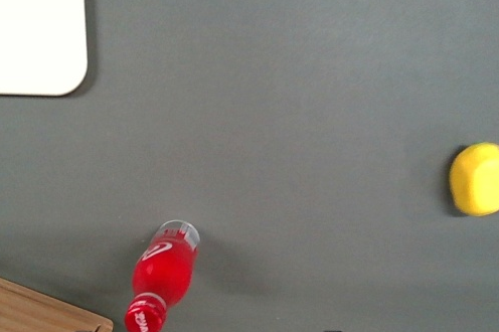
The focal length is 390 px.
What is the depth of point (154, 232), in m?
0.458
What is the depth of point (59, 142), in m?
0.430
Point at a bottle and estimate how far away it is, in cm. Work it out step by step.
Position in the image: (162, 273)
Edges: (133, 272), (188, 287)
Apparent size = sqrt((188 - 133)^2 + (287 - 272)^2) = 57 px
Real size: about 4.9 cm
Distance = focal length * real size / apparent size = 390 * 4.9 / 57 = 33.5 cm
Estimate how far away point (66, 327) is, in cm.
42.6
